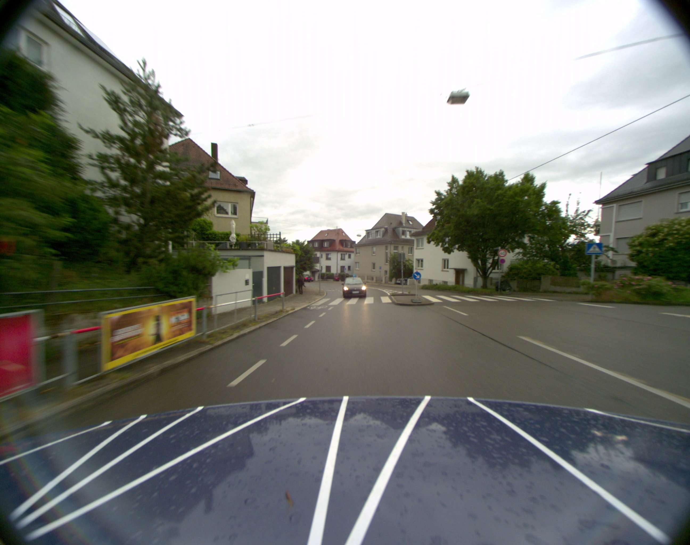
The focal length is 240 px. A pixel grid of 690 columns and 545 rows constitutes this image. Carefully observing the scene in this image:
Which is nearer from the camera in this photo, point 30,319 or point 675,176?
point 30,319

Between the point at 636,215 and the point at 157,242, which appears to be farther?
the point at 636,215

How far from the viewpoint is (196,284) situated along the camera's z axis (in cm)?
750

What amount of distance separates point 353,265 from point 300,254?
142ft

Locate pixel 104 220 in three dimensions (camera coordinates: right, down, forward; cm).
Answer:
(-608, -137, 609)

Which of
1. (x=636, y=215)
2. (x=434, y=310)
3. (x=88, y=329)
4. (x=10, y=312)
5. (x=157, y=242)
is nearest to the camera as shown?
(x=10, y=312)

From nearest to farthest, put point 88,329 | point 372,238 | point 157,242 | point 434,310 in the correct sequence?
point 88,329, point 157,242, point 434,310, point 372,238

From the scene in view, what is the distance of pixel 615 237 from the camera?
2292 centimetres

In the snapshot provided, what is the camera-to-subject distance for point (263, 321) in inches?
341

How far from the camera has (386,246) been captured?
143 feet

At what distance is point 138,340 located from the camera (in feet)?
13.5

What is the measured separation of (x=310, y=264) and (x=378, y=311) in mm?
13940

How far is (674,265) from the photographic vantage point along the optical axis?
559 inches

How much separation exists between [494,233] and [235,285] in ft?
61.3

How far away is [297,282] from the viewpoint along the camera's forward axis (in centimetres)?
2100

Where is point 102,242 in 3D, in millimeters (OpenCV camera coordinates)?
(-6139, -833, 6101)

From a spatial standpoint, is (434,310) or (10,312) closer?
(10,312)

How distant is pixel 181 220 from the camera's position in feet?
22.3

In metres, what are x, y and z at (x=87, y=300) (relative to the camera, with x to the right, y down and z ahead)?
(-5.72, 0.56, 5.35)

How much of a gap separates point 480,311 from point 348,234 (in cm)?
5443

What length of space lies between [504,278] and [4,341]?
93.5ft

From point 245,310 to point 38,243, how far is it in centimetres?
744

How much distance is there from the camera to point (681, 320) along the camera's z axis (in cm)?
733
